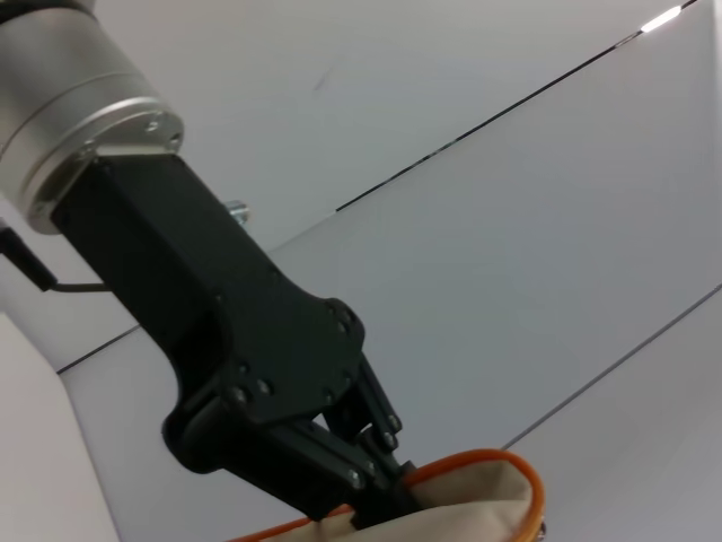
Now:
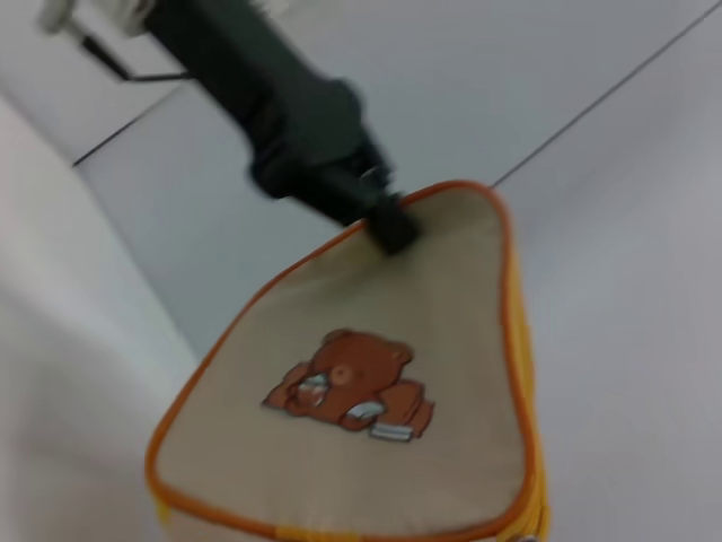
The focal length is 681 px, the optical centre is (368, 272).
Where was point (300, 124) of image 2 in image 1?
[251, 360]
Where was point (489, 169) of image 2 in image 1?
[517, 412]
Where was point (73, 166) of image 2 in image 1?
[58, 373]
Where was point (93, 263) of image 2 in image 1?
[31, 497]
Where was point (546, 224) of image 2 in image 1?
[588, 486]
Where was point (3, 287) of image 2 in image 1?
out of view
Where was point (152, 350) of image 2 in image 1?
out of view
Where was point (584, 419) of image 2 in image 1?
out of view
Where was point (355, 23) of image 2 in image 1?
[378, 246]
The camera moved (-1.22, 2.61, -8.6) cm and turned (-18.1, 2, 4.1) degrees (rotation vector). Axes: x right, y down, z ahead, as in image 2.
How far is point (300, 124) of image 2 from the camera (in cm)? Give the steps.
In image 1: (251, 360)
Lens distortion: small
Without the rotation = (251, 360) rotated by (18.1, -2, -4.1) degrees = (224, 152)
Shift in x = 224 − 300 = -76 px
Pixels from centre = 224 − 368 = -144 px
Depth = (focal length × move right − pixels from centre × move ahead) ÷ shift = (681 × (-1.22) − (-144) × (-8.6)) ÷ (-76) = (-830.82 − 1238.4) ÷ (-76) = -2069.22 ÷ (-76) = 27.2 cm
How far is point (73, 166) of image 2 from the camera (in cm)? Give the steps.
In image 1: (58, 373)
Lens distortion: small
Without the rotation = (58, 373) rotated by (18.1, -2, -4.1) degrees = (30, 179)
Shift in x = 30 − 73 = -43 px
Pixels from centre = 30 − 368 = -338 px
Depth = (focal length × move right − pixels from centre × move ahead) ÷ shift = (681 × (-1.22) − (-338) × (-8.6)) ÷ (-43) = (-830.82 − 2906.8) ÷ (-43) = -3737.62 ÷ (-43) = 86.9 cm
